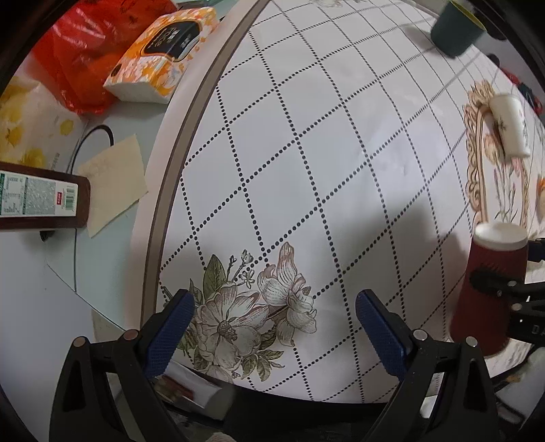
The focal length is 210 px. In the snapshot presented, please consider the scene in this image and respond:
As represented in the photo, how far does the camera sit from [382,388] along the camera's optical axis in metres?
0.17

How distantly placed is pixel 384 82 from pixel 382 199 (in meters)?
0.14

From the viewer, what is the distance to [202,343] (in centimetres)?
18.5

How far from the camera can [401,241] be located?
0.545 ft

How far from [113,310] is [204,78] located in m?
0.30

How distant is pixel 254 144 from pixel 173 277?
148 millimetres

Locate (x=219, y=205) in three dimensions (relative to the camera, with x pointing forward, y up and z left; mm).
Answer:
(181, 21, 46)

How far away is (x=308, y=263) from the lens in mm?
175

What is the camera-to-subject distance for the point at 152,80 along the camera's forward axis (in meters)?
0.14

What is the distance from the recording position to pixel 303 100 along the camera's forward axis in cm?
17.1

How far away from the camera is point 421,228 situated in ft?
0.54

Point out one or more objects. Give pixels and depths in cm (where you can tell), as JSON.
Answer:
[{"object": "white cup", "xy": [509, 129]}, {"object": "dark green cup", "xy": [455, 29]}, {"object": "round table", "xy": [324, 143], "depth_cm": 17.1}, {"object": "tissue box", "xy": [159, 57]}]

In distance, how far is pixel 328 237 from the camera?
17.2 centimetres

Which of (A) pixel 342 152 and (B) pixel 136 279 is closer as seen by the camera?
(A) pixel 342 152

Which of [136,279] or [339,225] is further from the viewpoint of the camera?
[136,279]

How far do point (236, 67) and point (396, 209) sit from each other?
220mm

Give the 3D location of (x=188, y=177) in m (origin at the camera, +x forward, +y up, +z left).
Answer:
(0.183, 0.050, 0.080)
